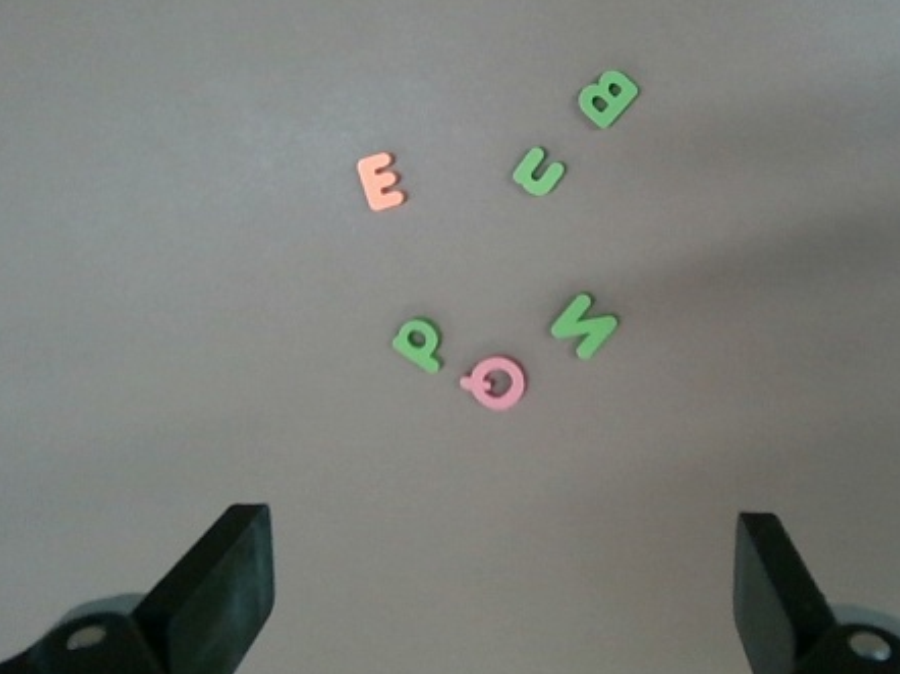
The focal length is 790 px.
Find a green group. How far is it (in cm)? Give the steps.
Position in the image: (585, 326)
Endpoints: (565, 310), (604, 343)
Size in the image = sqrt((604 - 565)^2 + (343 - 310)^2) = 51 px
Physical size ≈ 3.1 cm
Distance = focal length * physical size / size in the image = 790 * 3.1 / 51 = 48.0 cm
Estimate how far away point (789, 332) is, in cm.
48.3
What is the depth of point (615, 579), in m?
0.51
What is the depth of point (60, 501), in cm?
50.2
